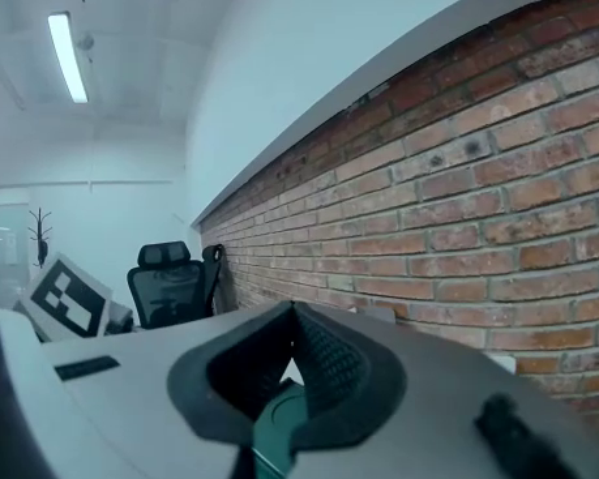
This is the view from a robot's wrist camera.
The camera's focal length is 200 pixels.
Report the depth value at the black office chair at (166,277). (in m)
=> About 1.213 metres.
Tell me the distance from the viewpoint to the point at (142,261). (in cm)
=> About 111.1 centimetres.
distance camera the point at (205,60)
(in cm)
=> About 156.9 centimetres.
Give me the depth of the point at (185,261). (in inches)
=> About 50.9 inches.
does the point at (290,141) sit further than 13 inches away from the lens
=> Yes.
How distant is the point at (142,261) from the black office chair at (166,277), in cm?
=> About 19.2 centimetres.
